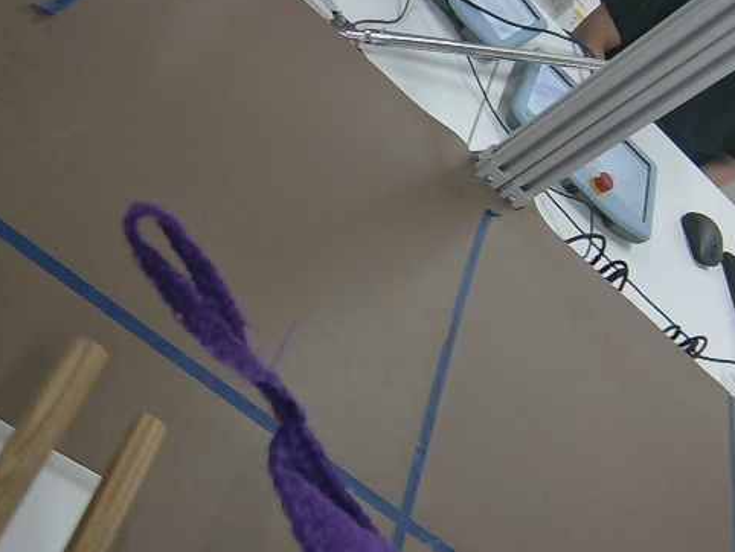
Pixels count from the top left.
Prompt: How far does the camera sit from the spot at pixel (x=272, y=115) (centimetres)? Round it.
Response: As far as I can tell, the spot at pixel (x=272, y=115) is 58 cm from the camera.

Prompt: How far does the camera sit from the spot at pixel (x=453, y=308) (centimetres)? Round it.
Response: As far as I can tell, the spot at pixel (x=453, y=308) is 62 cm from the camera.

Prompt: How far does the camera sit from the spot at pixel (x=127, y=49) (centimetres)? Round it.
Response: As far as I can tell, the spot at pixel (x=127, y=49) is 52 cm from the camera.

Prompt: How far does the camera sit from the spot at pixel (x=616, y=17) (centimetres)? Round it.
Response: As far as I can tell, the spot at pixel (x=616, y=17) is 149 cm from the camera.

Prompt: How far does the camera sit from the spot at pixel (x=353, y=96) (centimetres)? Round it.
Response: As far as I can tell, the spot at pixel (x=353, y=96) is 66 cm from the camera.

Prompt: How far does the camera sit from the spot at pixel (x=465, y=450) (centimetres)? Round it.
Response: As far as I can tell, the spot at pixel (x=465, y=450) is 56 cm from the camera.

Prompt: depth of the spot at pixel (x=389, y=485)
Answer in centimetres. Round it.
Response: In camera coordinates, the spot at pixel (x=389, y=485) has a depth of 50 cm.

